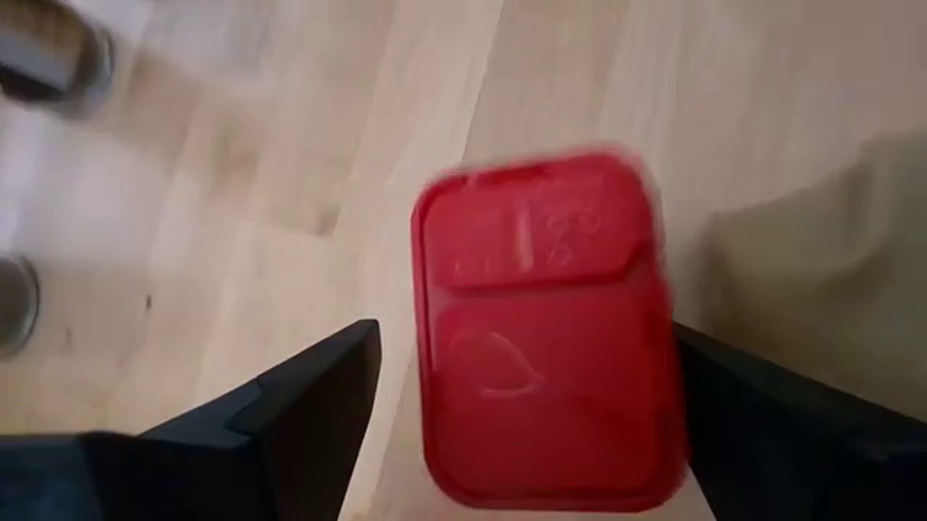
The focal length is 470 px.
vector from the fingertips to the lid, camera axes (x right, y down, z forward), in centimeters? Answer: [2.0, -1.5, -2.6]
